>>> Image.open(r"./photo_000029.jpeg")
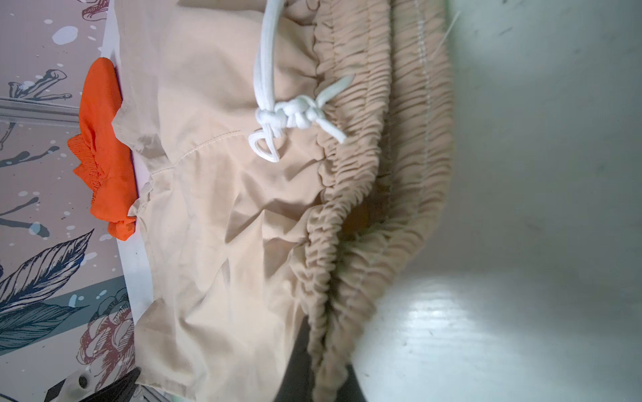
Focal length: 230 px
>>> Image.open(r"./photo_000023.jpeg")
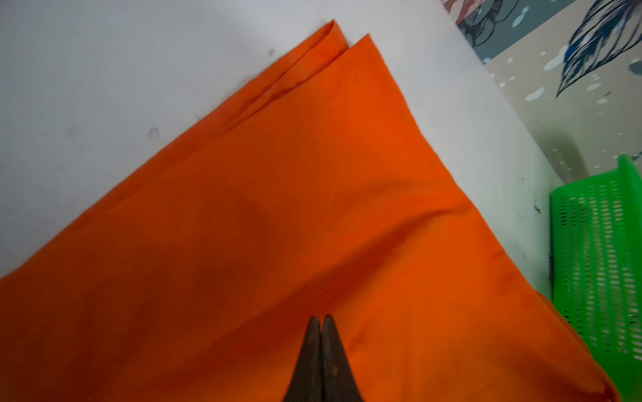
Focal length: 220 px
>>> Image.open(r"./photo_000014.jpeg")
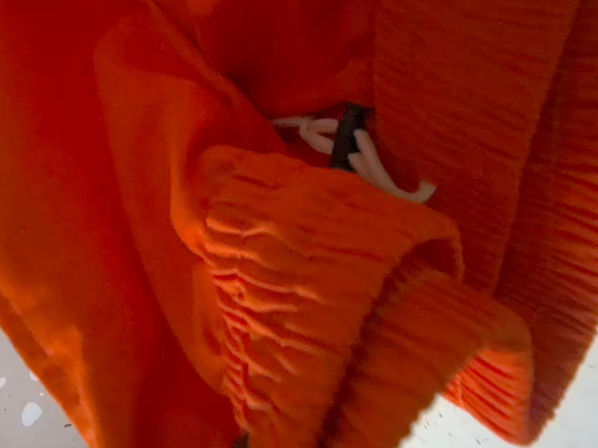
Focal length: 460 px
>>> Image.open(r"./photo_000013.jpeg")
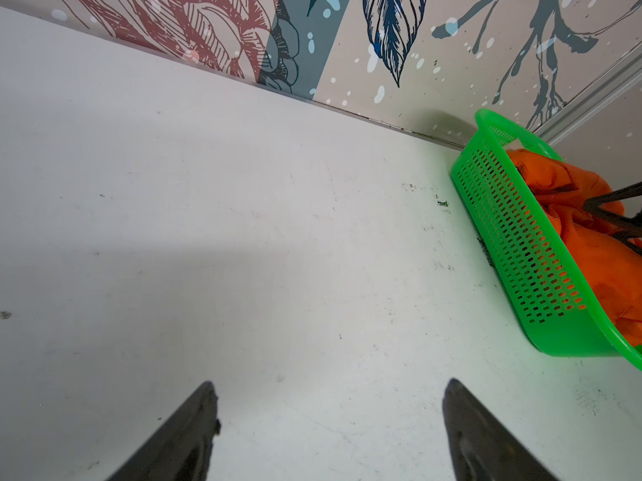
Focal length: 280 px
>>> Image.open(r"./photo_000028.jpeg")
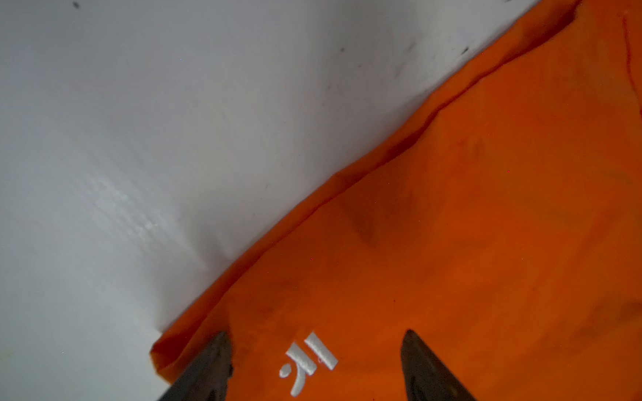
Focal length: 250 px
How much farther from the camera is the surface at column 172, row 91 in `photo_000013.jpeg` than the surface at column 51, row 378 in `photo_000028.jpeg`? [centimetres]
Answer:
19.5 centimetres
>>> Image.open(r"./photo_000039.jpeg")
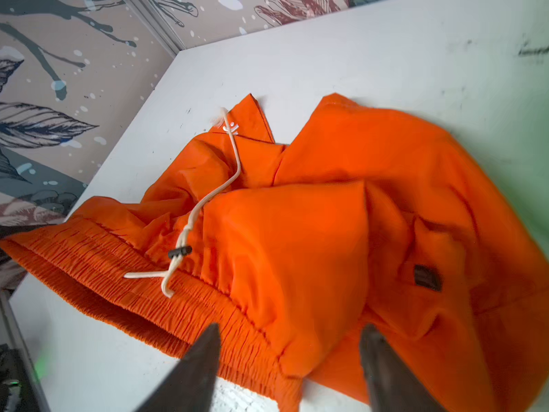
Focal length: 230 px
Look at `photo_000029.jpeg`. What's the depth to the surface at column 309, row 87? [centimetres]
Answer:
11.9 centimetres
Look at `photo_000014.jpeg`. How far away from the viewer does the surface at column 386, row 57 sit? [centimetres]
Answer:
11.6 centimetres
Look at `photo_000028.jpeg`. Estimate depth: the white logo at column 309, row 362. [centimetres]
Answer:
12.7 centimetres
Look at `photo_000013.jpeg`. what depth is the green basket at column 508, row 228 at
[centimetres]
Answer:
37.9 centimetres
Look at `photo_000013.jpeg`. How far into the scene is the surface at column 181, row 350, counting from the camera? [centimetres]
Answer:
18.6 centimetres
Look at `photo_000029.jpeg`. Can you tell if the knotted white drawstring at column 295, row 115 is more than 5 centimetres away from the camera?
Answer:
yes
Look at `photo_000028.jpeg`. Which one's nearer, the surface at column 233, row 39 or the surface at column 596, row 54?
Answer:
the surface at column 233, row 39
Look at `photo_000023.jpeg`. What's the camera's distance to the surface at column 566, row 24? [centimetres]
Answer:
33.3 centimetres
